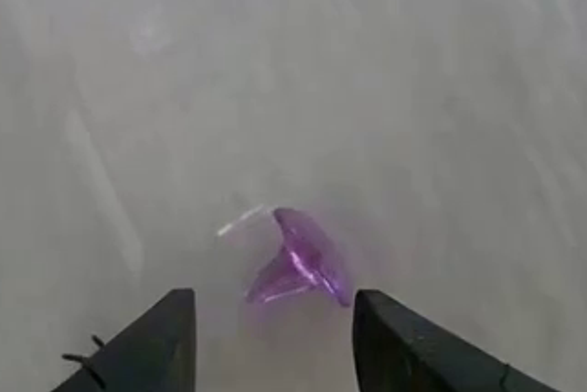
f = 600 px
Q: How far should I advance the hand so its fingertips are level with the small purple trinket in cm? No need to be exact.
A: 2
